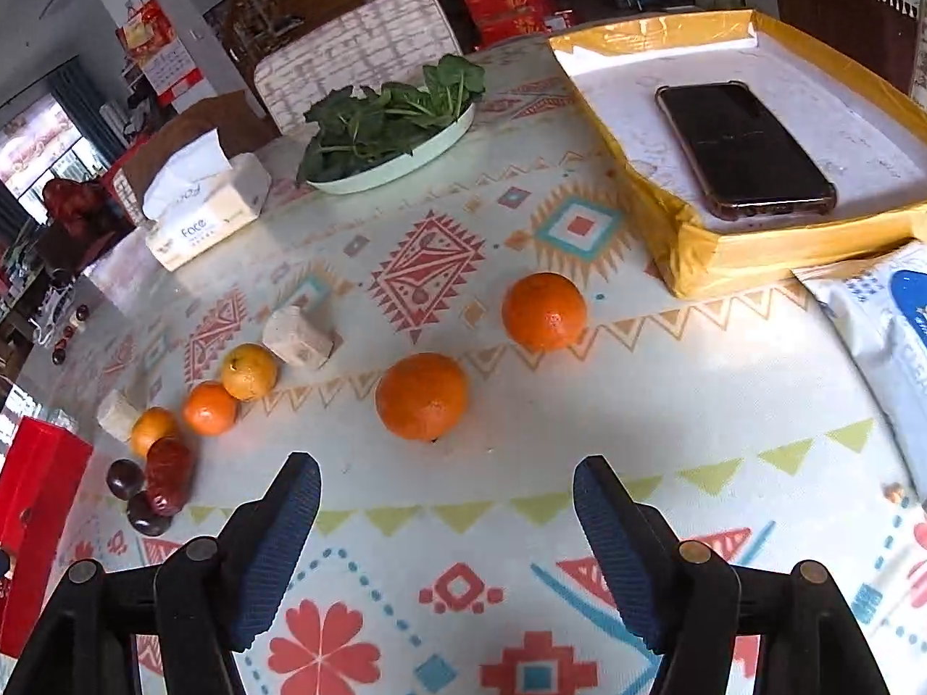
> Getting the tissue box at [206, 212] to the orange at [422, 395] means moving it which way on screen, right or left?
right
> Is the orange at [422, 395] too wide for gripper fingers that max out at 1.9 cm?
Yes.
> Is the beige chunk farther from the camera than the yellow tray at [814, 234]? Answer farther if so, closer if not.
farther
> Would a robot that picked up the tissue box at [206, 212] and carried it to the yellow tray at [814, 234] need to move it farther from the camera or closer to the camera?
closer
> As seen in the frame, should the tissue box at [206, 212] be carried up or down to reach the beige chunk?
down
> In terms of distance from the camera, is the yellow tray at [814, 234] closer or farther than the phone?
closer
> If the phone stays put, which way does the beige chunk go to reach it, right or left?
right
